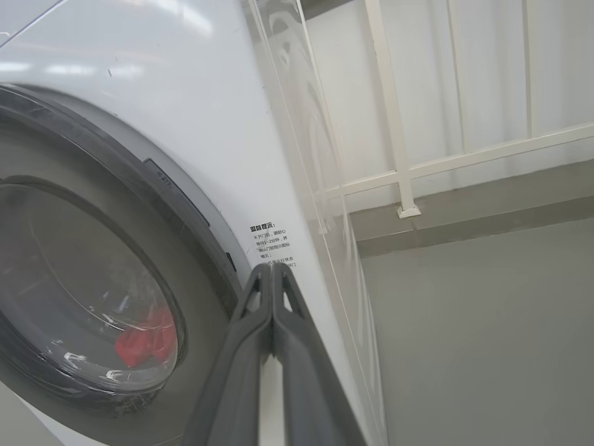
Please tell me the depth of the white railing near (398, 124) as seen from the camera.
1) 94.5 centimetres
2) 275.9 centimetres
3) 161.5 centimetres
1
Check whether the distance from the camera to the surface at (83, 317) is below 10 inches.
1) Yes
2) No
2
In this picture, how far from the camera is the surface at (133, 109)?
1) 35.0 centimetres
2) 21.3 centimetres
2
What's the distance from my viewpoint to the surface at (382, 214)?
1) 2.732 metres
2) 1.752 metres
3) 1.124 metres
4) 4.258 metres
3
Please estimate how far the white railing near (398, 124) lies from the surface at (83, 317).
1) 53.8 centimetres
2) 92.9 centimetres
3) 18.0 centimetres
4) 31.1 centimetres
2
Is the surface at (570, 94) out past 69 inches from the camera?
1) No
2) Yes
1
